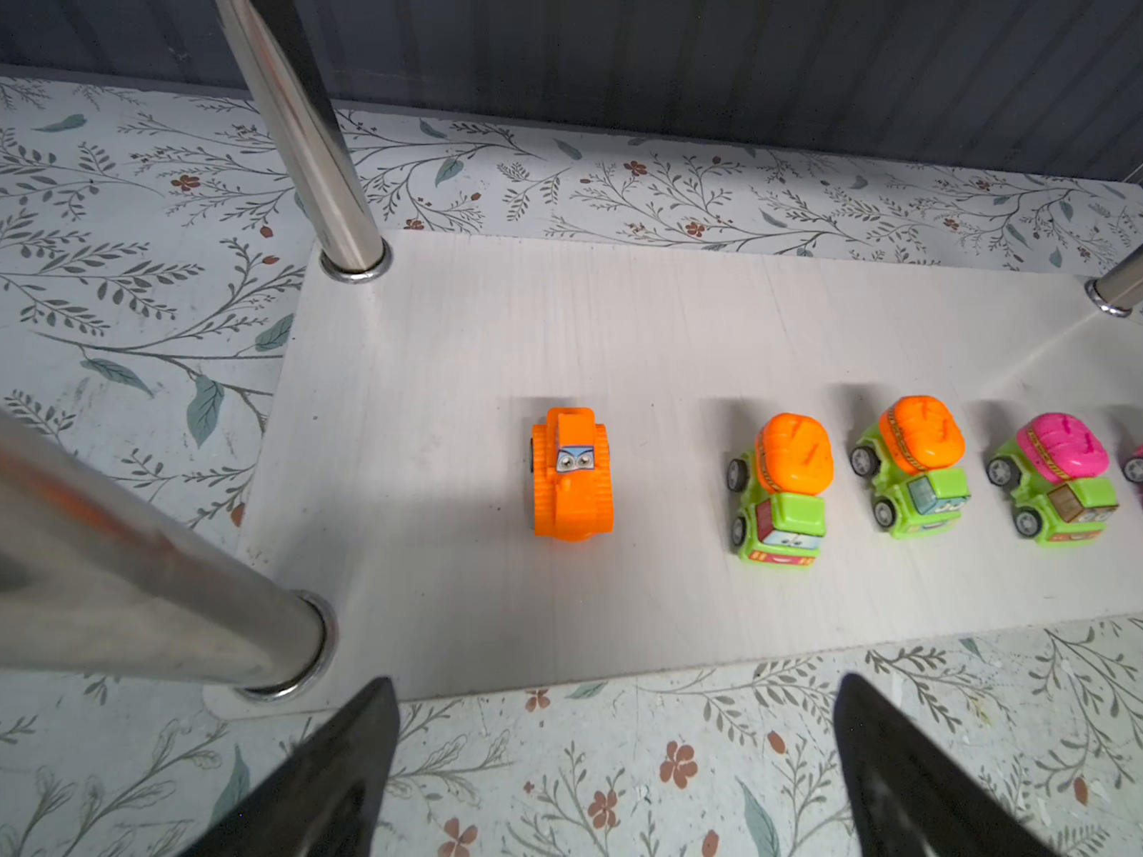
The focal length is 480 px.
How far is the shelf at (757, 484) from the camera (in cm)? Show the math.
Actual span ≈ 19.5 cm
Opposite edges: (735, 253), (775, 657)
Span in pixels = √((775 - 735)² + (657 - 253)²) = 406 px
Depth = focal length × actual span / span in pixels = 480 × 19.5 / 406 = 23.1 cm
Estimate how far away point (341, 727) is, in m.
0.078
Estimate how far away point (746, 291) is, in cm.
26.2
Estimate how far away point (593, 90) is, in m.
0.427
